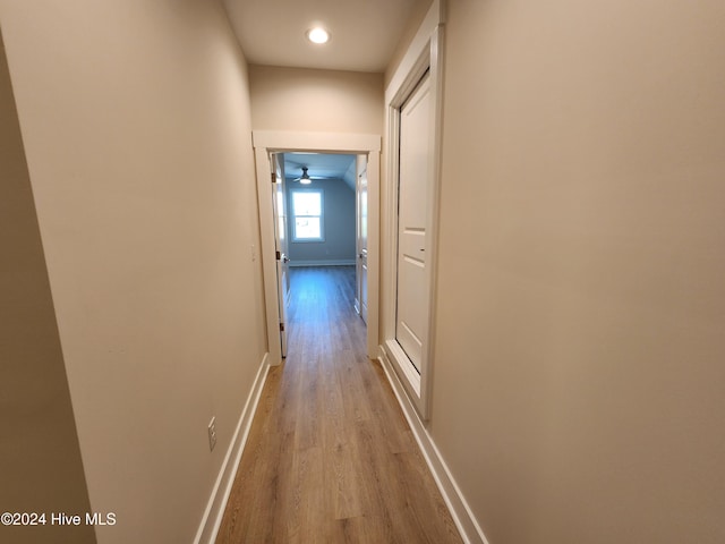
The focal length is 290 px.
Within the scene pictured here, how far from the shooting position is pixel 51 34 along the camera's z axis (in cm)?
55

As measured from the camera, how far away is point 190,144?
3.80 ft

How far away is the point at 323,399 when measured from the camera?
2164 millimetres

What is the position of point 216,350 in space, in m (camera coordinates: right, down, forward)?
(-0.68, 0.37, 1.38)

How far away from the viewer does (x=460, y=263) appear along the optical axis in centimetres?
125

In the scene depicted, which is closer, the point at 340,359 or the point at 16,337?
the point at 16,337

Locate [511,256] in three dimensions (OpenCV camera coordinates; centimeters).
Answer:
(47, -5, 93)

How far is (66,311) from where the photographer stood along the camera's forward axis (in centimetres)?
56

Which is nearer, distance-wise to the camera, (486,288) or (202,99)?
(486,288)

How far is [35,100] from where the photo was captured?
0.51 m

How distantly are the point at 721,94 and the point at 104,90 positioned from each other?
1181 mm

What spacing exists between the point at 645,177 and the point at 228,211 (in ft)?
5.48

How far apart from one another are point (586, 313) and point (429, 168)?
1023mm

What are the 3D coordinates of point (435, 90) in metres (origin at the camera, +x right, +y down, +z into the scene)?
(0.34, -0.84, 1.36)

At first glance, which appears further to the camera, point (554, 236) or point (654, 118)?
point (554, 236)

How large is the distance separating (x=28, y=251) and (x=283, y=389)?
6.66 feet

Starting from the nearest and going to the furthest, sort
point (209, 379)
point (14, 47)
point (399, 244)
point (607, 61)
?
1. point (14, 47)
2. point (607, 61)
3. point (209, 379)
4. point (399, 244)

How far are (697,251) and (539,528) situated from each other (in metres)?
0.85

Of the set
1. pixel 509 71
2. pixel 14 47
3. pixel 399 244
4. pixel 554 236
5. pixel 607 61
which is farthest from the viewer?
pixel 399 244

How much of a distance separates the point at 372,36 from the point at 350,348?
258 centimetres

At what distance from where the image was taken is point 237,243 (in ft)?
5.96

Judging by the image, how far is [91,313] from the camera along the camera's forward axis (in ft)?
2.03

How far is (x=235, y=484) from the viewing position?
1.47 meters
